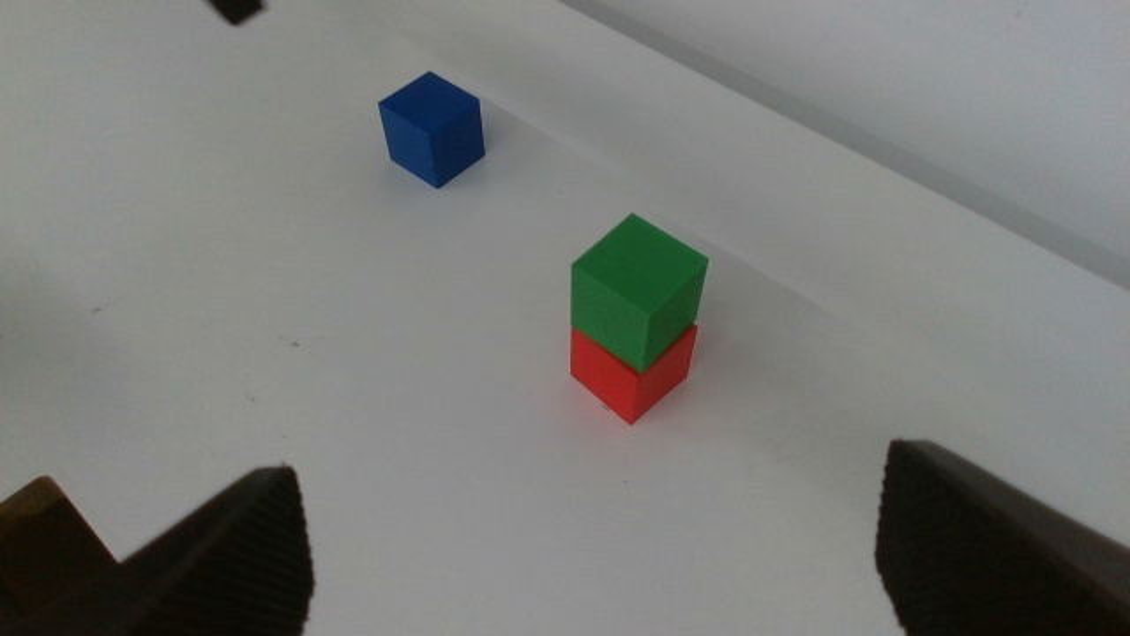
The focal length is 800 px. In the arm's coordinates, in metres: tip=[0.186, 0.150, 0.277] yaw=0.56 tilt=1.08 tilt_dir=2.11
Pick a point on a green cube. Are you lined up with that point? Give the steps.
Green cube: at (641, 272)
Where the gripper would land if it went straight down: below the picture
Error right in the picture ≈ 0.037 m
Error up in the picture ≈ 0.220 m
Picture right, in the arm's axes = (cos(yaw), sin(yaw)) = (cos(0.56), sin(0.56)) = (0.847, 0.531)
Picture up, in the arm's axes = (-sin(yaw), cos(yaw)) = (-0.531, 0.847)
Move = error right × picture right + error up × picture up = 0.037 × (0.847, 0.531) + 0.220 × (-0.531, 0.847) = (-0.085, 0.206) m
Goal = tip + move = (0.186, 0.150) + (-0.085, 0.206) = (0.101, 0.356) m
Distance to move = √((-0.085)² + 0.206²) = 0.223 m
Lined up (within 0.02 m)? 0.223 ≥ 0.02, so no
